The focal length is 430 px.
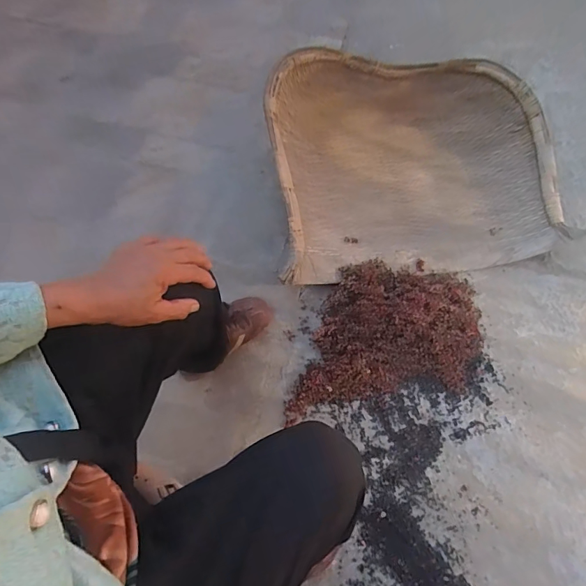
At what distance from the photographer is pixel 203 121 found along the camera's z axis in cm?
109.9

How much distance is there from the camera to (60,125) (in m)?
1.057

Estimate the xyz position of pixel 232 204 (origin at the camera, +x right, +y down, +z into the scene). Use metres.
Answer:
(-0.138, -0.203, 1.004)

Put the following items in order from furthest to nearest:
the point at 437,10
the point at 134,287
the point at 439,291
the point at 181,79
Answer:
the point at 437,10, the point at 181,79, the point at 439,291, the point at 134,287

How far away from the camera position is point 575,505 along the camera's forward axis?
78.7 cm

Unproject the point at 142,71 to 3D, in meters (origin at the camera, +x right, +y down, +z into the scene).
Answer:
(-0.374, -0.550, 1.107)

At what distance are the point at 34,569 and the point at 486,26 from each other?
1.544 meters

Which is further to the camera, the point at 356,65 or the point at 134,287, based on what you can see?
the point at 356,65

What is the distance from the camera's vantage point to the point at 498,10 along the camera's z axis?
49.51 inches

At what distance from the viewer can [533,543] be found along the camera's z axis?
2.489ft

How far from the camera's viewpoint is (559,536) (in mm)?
765

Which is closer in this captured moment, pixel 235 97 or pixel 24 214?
pixel 24 214

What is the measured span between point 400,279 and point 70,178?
2.604 feet

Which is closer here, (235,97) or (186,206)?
(186,206)

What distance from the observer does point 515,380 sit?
2.927 ft

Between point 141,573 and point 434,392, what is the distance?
0.657m

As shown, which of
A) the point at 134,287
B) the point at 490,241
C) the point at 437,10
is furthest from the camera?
the point at 437,10

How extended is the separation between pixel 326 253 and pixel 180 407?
1.417 feet

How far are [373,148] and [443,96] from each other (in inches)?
8.08

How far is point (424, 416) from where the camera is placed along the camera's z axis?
33.43 inches

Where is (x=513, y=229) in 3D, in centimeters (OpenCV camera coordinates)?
(51.8, -14.9, 100.7)

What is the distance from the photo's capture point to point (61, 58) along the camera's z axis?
1107 millimetres

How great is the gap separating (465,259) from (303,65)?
0.553 m
